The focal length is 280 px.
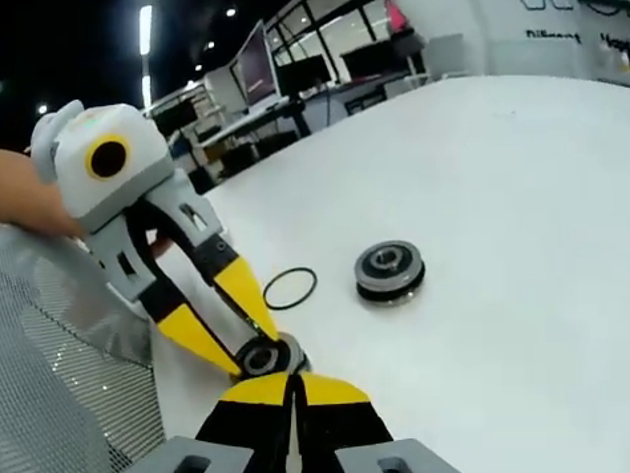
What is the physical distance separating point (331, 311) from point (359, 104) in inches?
75.14

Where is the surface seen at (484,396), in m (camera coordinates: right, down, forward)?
(0.075, 0.069, 0.091)

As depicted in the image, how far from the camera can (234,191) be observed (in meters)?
0.485

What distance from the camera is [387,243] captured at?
176 millimetres

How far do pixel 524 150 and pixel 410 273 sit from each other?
244 millimetres

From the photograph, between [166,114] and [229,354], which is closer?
[229,354]

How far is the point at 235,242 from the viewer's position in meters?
0.303

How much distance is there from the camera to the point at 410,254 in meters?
0.160

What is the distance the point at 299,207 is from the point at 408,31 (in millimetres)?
2284

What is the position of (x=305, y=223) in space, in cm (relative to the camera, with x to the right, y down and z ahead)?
(-1.0, -1.3, 28.3)

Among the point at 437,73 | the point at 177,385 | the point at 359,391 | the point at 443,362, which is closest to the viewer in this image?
the point at 359,391

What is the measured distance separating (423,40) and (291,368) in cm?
248.6

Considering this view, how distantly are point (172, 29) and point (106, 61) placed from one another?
2.858 feet

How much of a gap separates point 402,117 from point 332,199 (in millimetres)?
351

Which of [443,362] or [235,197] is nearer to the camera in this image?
[443,362]

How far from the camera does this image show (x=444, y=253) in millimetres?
176

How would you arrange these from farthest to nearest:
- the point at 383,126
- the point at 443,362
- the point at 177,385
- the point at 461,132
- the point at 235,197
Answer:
the point at 383,126, the point at 235,197, the point at 461,132, the point at 177,385, the point at 443,362

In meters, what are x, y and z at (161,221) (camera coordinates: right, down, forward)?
(-0.091, -0.009, 0.150)

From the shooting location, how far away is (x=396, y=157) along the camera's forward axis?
0.349 metres

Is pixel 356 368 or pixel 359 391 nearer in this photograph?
pixel 359 391

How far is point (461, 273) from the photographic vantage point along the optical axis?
0.156 meters

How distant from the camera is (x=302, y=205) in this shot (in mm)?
325

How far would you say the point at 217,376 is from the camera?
152mm
